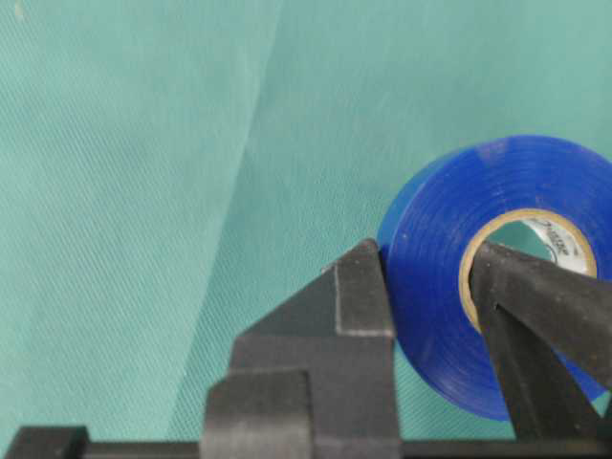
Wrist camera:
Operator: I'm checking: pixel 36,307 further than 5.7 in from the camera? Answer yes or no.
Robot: yes
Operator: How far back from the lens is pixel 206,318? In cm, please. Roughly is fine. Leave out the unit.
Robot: 21
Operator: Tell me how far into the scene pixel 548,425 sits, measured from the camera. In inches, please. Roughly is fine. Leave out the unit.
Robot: 5
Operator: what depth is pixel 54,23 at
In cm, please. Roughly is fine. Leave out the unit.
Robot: 21
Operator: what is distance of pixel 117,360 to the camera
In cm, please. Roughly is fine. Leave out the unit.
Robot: 20
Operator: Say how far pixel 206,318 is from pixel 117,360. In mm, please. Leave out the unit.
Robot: 31
